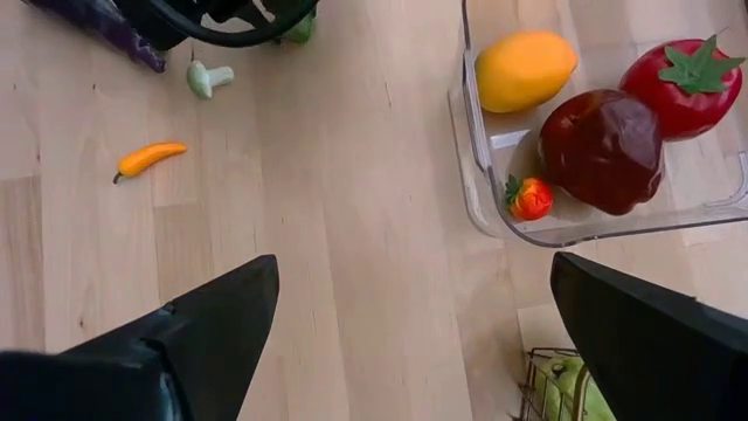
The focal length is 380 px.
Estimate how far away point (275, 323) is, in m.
0.301
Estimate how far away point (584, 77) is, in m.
0.322
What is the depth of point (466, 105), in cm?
31.4
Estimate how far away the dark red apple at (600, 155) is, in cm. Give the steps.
Actual size ~ 7.2 cm
Edges: (579, 199), (630, 96)
Size in the image = sqrt((630 - 579)**2 + (199 - 96)**2) = 115 px
Distance from the camera = focal length * actual size / size in the image = 380 * 7.2 / 115 = 23.8 cm
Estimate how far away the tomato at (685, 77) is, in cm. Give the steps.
Actual size ~ 6.4 cm
Edges: (658, 46), (721, 118)
Size in the image = sqrt((721 - 658)**2 + (118 - 46)**2) = 96 px
Distance from the camera = focal length * actual size / size in the image = 380 * 6.4 / 96 = 25.3 cm
